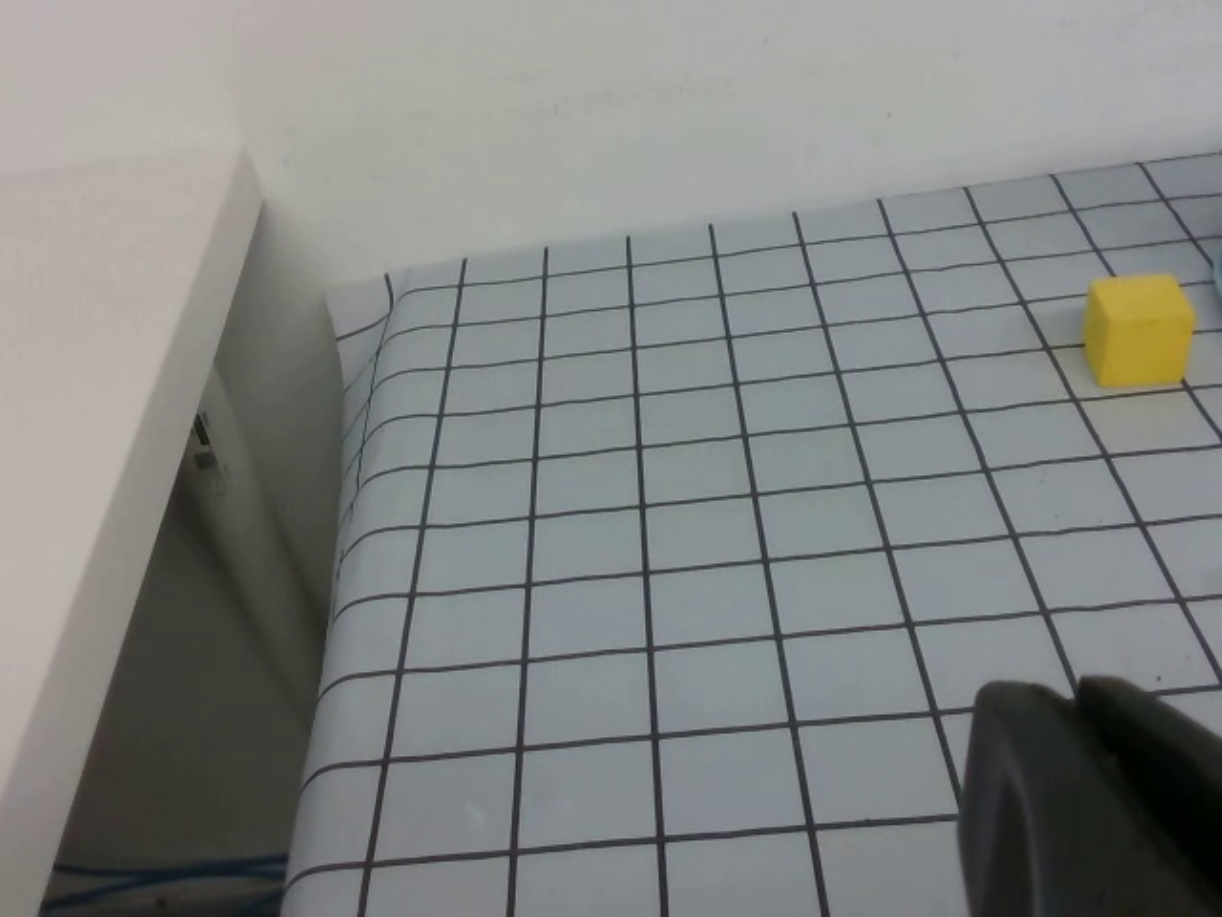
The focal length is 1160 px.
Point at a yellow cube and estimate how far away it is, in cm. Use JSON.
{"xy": [1138, 316], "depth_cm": 51.4}
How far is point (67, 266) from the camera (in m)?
0.578
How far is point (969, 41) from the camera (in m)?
0.638
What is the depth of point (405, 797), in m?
0.415
